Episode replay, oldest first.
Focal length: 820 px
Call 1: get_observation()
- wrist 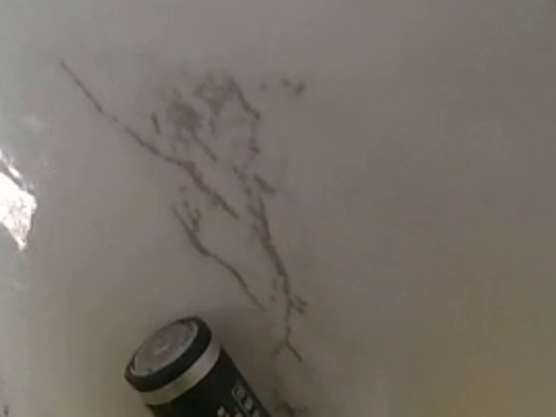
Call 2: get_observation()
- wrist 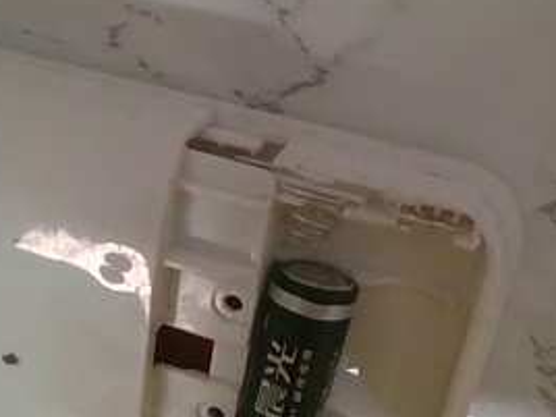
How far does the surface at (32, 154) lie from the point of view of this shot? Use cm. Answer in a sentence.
The range from the camera to the surface at (32, 154) is 8.9 cm.

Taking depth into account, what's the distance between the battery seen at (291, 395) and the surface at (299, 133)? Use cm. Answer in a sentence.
The straight-line distance between the battery seen at (291, 395) and the surface at (299, 133) is 2.9 cm.

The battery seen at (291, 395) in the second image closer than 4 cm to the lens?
no

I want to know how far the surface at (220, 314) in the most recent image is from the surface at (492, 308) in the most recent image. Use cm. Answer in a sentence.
The segment joining the surface at (220, 314) in the most recent image and the surface at (492, 308) in the most recent image has a length of 3.0 cm.

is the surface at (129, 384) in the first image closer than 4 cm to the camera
no

